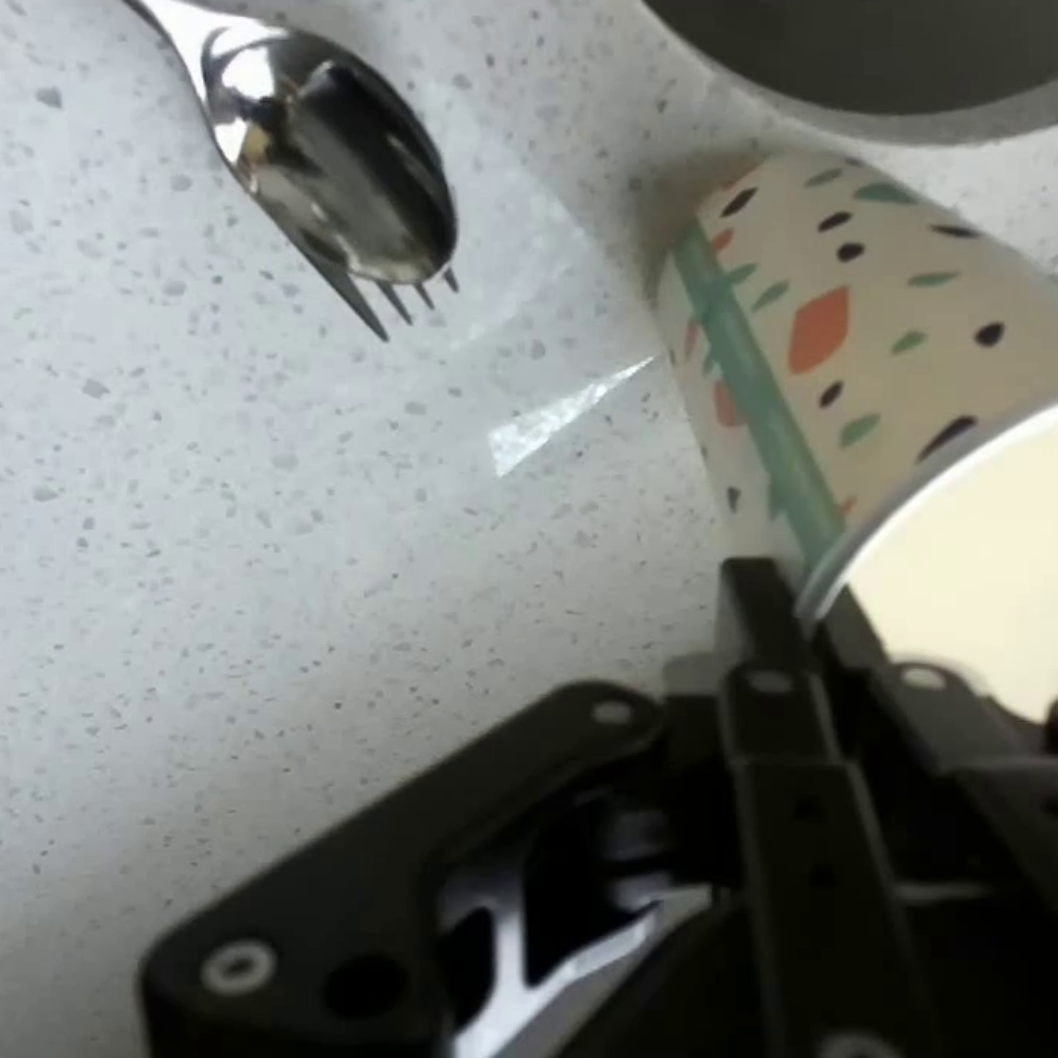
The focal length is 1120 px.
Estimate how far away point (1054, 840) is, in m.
0.09
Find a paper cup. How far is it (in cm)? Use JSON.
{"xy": [886, 310], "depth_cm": 16.4}
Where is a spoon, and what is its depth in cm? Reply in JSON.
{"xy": [351, 159], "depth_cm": 18.6}
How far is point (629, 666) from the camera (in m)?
0.33
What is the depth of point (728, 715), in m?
0.12
